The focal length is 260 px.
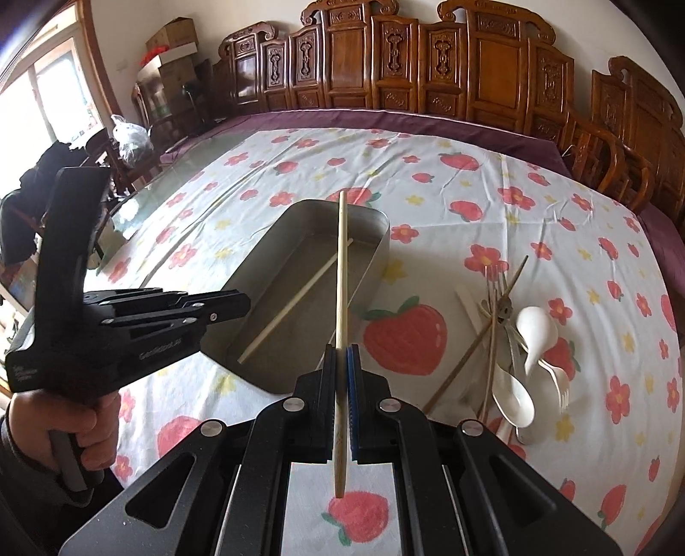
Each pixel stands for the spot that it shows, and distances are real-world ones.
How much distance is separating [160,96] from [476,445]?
2139 millimetres

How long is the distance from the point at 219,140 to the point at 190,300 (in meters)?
0.82

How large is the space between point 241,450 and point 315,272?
9.58 inches

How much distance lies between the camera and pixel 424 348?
22.9 cm

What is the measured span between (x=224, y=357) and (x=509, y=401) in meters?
0.27

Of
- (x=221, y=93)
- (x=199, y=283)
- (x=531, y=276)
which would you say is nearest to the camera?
(x=531, y=276)

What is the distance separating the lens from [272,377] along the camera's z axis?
0.759ft

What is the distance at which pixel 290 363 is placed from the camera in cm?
23.8

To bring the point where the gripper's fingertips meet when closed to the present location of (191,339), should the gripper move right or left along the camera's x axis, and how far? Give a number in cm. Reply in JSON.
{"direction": "left", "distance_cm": 8.3}

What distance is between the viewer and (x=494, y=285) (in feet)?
0.84

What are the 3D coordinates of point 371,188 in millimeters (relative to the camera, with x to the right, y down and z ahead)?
(48, -158, 393)

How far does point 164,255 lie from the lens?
14.73 inches

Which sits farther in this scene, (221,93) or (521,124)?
(221,93)

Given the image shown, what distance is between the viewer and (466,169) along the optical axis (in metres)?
0.41

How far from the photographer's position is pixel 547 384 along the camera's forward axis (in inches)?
7.17

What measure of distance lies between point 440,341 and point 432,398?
5.5 cm

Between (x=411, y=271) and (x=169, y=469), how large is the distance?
27.6cm

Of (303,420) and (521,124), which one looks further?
(521,124)

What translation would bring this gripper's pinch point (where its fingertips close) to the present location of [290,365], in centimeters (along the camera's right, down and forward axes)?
(-4.8, 3.5, 10.8)

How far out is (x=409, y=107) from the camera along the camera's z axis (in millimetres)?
967

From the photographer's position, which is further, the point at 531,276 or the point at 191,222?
the point at 191,222

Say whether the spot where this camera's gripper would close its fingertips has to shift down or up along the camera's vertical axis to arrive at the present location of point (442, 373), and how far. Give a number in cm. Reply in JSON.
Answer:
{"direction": "down", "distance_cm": 3.8}

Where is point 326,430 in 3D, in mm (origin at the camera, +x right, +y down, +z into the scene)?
(-4, 44, 73)

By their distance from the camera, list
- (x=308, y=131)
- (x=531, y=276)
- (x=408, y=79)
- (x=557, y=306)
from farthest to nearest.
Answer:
(x=408, y=79), (x=308, y=131), (x=531, y=276), (x=557, y=306)

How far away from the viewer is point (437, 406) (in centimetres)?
19.5

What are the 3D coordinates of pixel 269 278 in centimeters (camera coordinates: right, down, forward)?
(-8.1, -1.2, 29.3)

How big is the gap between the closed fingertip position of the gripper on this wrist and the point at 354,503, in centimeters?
13.4
